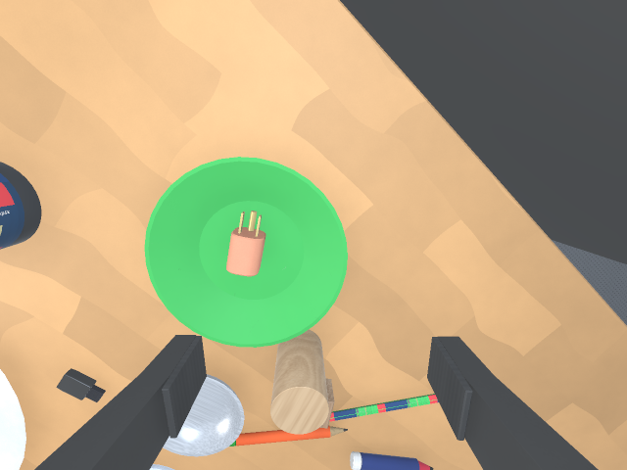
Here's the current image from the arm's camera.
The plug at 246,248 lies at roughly 21.3 cm from the camera.
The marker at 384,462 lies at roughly 30.1 cm from the camera.
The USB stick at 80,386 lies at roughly 26.5 cm from the camera.
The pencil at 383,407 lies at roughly 28.9 cm from the camera.
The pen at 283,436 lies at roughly 29.0 cm from the camera.
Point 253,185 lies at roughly 22.4 cm from the camera.
